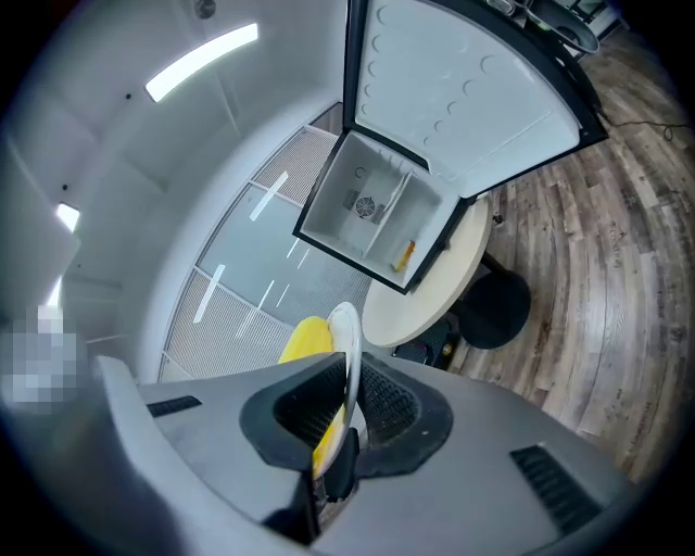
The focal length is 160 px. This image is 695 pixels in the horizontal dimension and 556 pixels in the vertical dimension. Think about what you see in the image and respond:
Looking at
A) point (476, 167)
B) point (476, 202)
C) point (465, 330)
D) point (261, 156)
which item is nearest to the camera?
point (476, 167)

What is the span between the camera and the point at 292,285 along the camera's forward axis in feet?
4.83

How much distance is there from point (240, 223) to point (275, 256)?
1.806 feet

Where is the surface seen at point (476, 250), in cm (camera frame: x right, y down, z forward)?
(31.7, -6.0, 34.9)

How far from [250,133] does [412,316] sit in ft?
9.18

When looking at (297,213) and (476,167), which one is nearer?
(476,167)

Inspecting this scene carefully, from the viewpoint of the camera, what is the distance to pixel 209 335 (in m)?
1.29

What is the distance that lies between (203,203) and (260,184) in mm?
716

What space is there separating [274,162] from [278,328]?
72.68 inches

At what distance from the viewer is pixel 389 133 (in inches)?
13.45

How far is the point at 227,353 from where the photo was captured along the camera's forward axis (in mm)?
1299

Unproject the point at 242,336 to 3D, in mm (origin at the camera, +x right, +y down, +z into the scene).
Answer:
(-1005, 586, 1346)

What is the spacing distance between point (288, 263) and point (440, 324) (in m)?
1.37

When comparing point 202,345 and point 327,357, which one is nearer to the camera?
point 327,357

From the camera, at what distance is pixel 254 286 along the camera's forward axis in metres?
1.42

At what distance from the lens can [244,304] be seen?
1386 millimetres

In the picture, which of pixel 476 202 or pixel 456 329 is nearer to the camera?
pixel 476 202

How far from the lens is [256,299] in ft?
4.62

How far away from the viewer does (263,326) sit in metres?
1.39

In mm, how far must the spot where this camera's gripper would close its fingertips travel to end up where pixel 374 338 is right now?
630

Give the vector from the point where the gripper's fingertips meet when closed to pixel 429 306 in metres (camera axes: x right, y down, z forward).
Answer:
(0.236, 0.039, 0.329)

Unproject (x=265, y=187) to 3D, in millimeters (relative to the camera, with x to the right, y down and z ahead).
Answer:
(-914, -954, 1568)

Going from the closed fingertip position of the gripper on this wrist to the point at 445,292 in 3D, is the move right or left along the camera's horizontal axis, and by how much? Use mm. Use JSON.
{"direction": "right", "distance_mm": 262}

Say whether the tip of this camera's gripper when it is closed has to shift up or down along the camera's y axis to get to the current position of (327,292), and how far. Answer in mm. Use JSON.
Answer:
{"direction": "down", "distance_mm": 118}

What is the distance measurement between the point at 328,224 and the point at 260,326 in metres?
1.22

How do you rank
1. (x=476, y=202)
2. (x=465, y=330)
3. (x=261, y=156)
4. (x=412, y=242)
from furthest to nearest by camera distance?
(x=261, y=156)
(x=465, y=330)
(x=412, y=242)
(x=476, y=202)

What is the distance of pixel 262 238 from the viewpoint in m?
1.49
